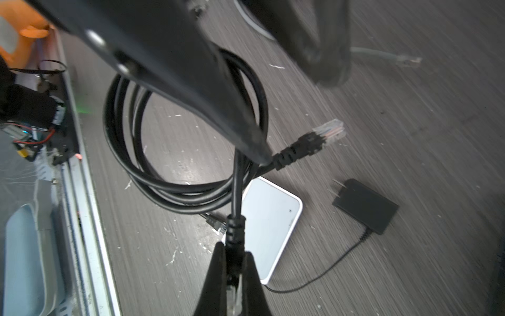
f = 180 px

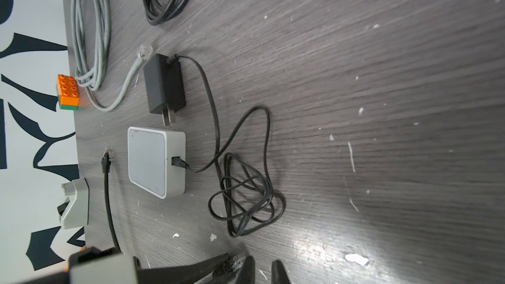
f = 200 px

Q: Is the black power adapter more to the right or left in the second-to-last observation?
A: Right.
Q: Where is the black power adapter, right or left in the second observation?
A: Left.
